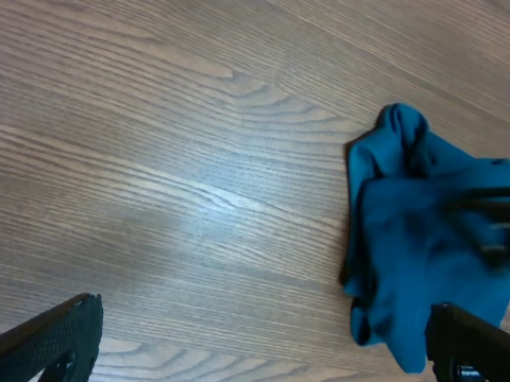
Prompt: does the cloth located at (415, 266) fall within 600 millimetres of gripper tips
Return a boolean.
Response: True

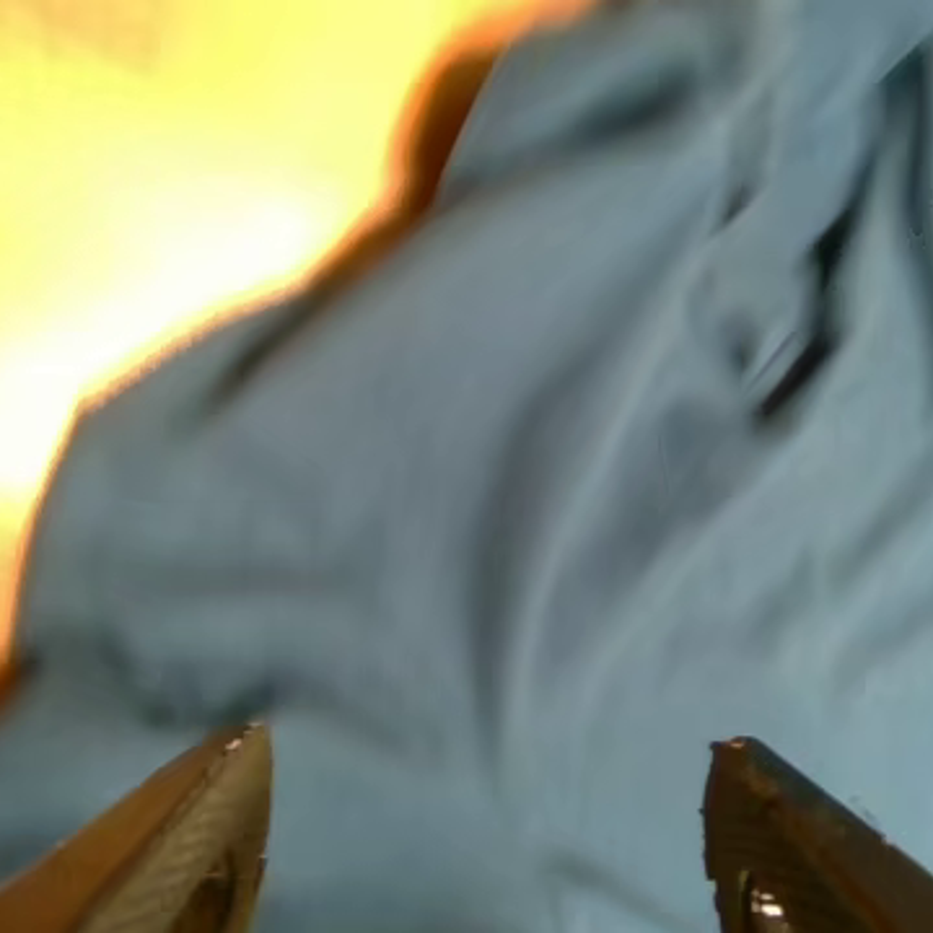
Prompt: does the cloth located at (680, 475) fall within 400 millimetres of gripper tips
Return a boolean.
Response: True

